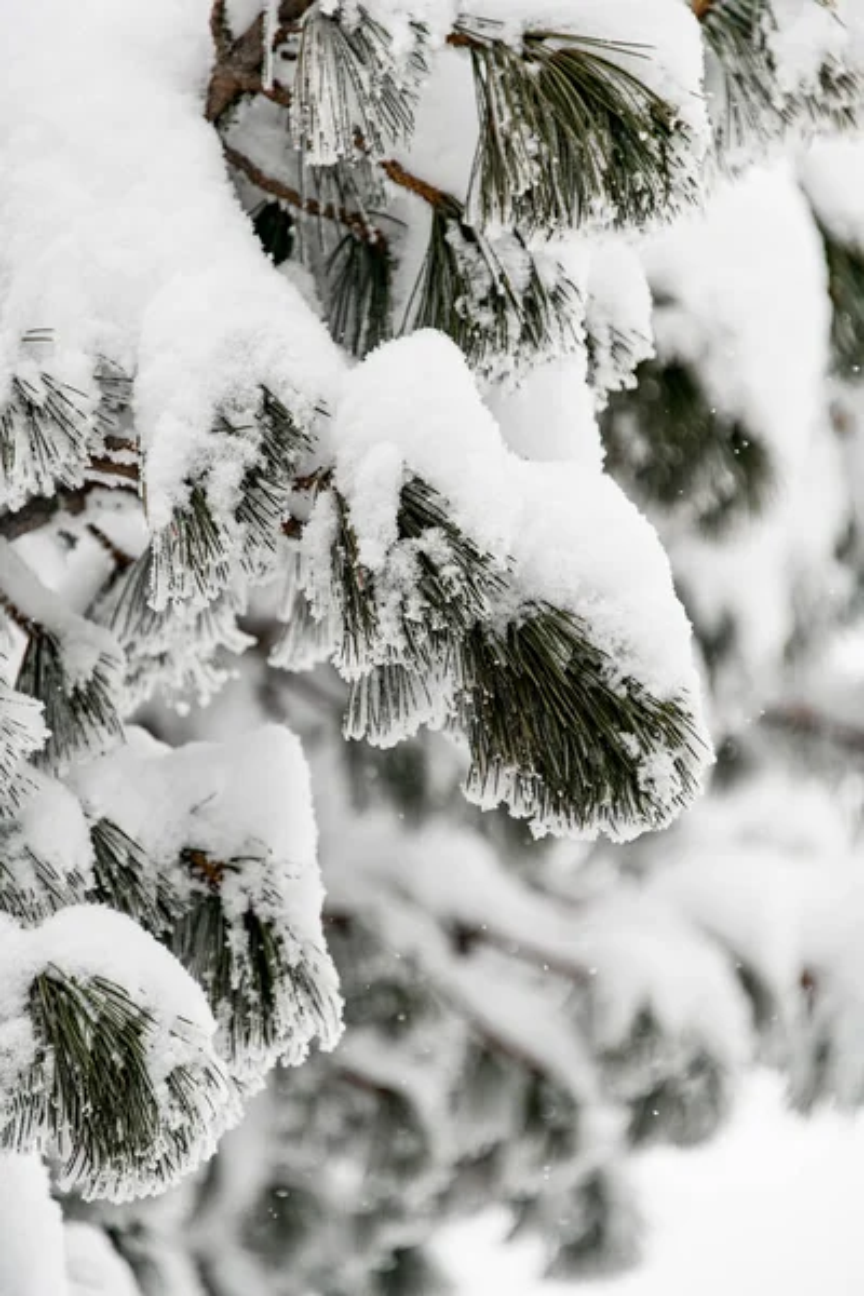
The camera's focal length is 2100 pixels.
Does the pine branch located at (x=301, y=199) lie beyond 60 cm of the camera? Yes.
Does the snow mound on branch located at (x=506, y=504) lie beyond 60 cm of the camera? Yes.
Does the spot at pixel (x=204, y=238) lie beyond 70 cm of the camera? Yes.
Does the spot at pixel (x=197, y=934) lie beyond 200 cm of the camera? No.
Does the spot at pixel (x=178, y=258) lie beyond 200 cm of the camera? No.
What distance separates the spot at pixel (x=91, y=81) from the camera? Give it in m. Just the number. 0.980
